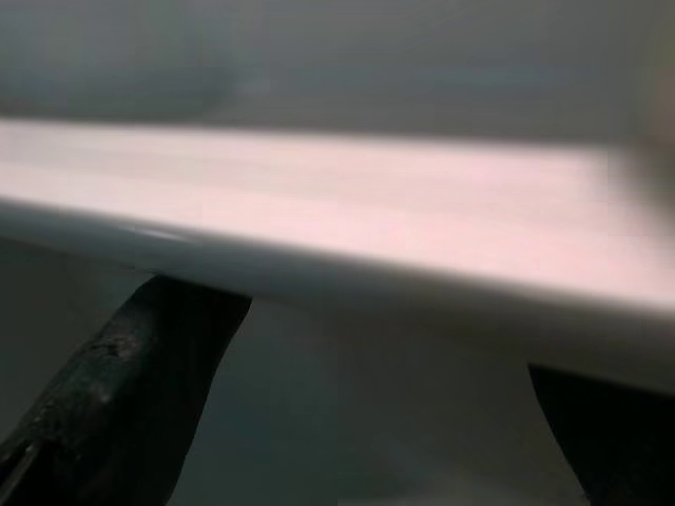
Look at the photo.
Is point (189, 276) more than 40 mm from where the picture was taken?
Yes
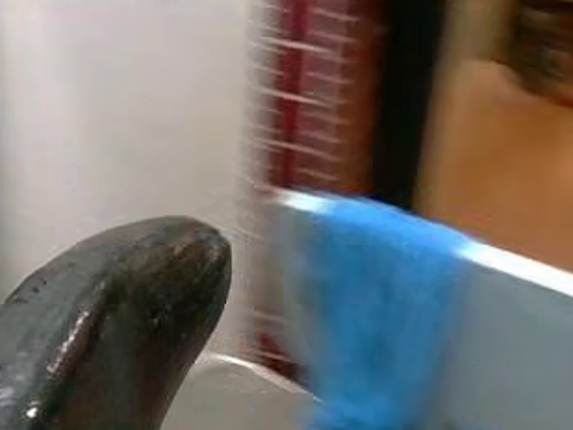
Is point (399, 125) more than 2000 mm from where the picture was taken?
No
